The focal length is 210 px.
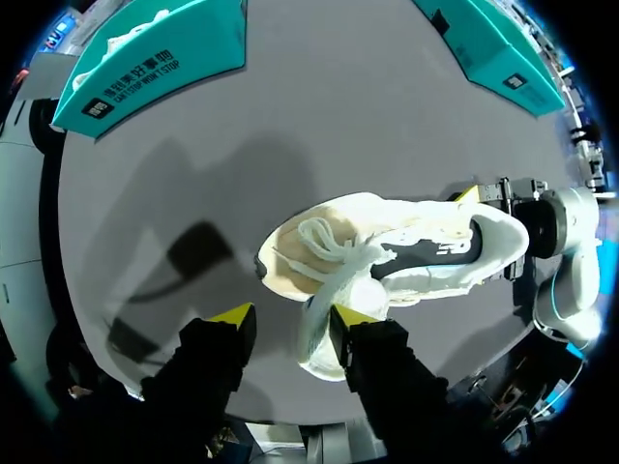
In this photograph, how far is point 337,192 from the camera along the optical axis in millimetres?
228

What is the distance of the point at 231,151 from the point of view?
22.7 cm

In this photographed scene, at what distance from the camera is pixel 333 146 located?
22.4cm

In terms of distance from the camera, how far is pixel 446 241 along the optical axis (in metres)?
0.188

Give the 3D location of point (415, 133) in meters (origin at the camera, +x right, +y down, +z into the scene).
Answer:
(0.149, -0.129, 0.218)

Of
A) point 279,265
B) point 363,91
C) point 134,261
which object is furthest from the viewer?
point 134,261

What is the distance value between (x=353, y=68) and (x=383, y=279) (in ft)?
0.910

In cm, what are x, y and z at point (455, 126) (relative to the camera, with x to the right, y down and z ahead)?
(23.0, -15.9, 21.3)

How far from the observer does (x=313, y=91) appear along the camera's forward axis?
219 mm

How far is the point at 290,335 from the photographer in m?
0.241

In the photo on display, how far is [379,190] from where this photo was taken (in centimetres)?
22.6

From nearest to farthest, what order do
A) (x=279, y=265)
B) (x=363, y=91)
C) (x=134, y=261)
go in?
(x=279, y=265) < (x=363, y=91) < (x=134, y=261)

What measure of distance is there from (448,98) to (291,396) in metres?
0.539

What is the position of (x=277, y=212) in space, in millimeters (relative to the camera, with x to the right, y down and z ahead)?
(-29, -22, 231)

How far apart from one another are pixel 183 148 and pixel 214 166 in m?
0.062

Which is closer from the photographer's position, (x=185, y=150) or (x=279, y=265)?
(x=279, y=265)

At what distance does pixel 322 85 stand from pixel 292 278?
0.239 meters

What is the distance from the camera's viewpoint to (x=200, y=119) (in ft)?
0.738

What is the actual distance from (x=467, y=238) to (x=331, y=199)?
175 mm

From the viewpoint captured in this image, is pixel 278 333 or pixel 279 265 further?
pixel 278 333

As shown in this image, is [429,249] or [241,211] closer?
[429,249]

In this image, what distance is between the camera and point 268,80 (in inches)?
8.60

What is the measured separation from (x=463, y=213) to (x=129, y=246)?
0.470m
